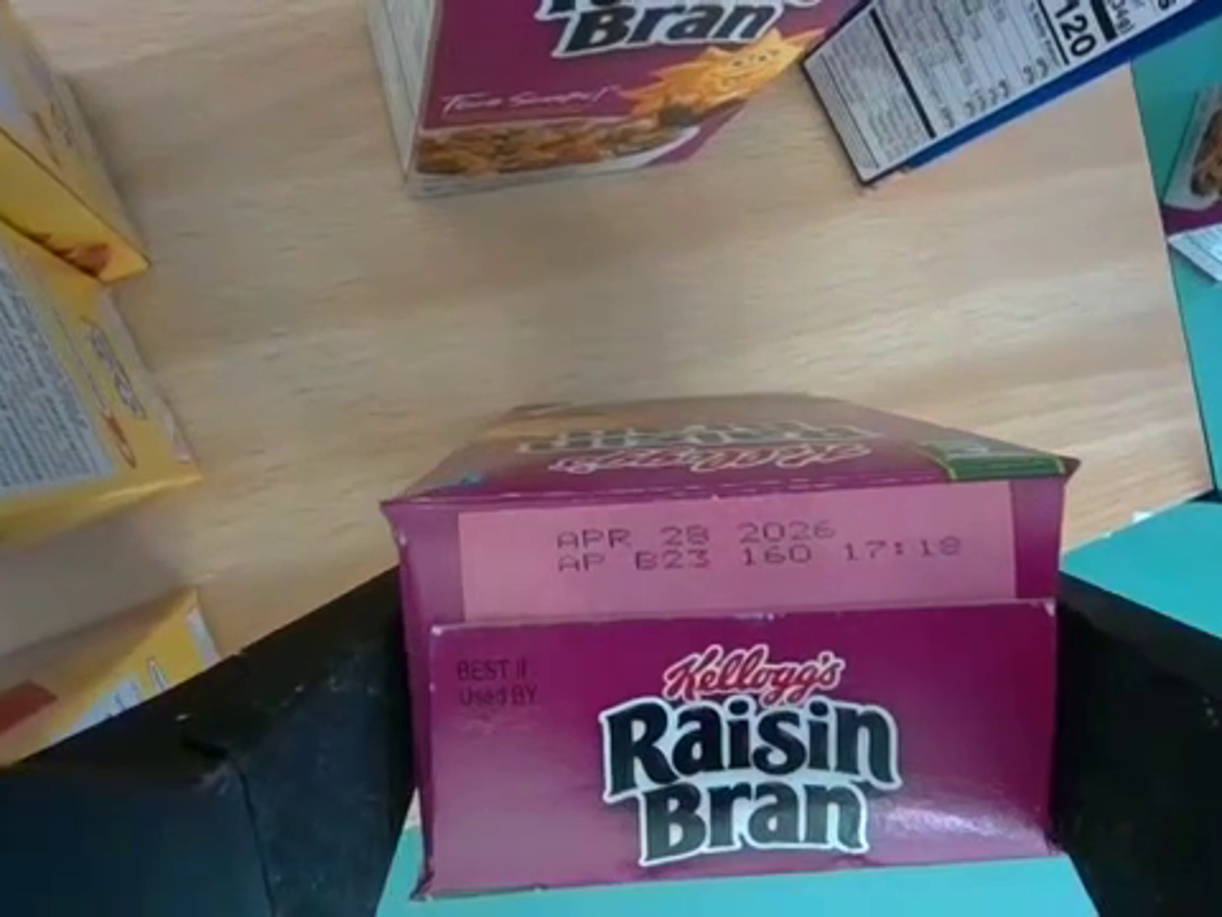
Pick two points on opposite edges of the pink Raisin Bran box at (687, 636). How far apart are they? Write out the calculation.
Physical span ≈ 6.8 cm
Edge pixels: (407, 655), (1057, 613)
Apparent span = √((1057 − 407)² + (655 − 613)²) = 651 px
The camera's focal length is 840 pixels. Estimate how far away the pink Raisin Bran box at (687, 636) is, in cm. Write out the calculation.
Depth = focal length × physical span ÷ apparent span = 840 × 6.8 ÷ 651 = 8.8 cm
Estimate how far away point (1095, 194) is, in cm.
27.0
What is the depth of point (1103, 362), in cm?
27.2
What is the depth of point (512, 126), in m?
0.17
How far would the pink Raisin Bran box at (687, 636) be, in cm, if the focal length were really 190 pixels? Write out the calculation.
Depth = focal length × physical span ÷ apparent span = 190 × 6.8 ÷ 651 = 2.0 cm
